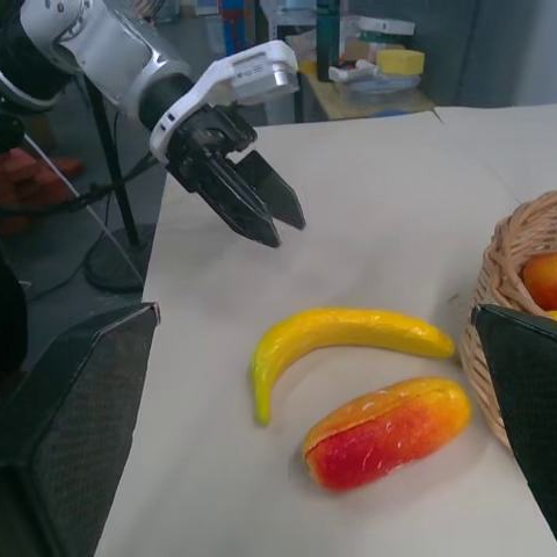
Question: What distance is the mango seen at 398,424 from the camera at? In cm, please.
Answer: About 25.2 centimeters.

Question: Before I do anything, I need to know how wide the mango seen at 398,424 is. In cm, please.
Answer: About 4.2 centimeters.

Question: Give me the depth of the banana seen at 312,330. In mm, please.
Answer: About 324 millimeters.

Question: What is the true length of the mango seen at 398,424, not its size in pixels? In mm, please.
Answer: About 104 millimeters.

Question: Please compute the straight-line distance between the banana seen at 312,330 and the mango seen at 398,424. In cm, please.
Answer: About 9.4 centimeters.

